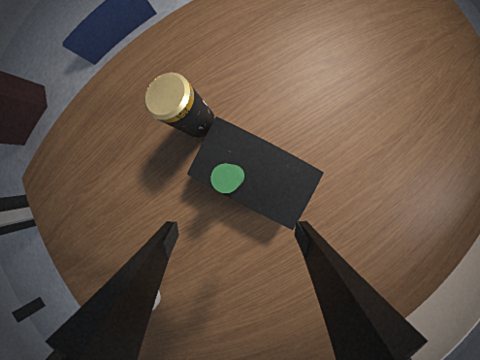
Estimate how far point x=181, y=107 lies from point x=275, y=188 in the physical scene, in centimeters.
Around 14.6 centimeters.
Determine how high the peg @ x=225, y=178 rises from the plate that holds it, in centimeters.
Around 6.5 centimeters.
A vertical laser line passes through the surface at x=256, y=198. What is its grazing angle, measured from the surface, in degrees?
Around 90 degrees.
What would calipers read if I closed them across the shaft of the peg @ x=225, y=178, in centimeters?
Around 2.8 centimeters.
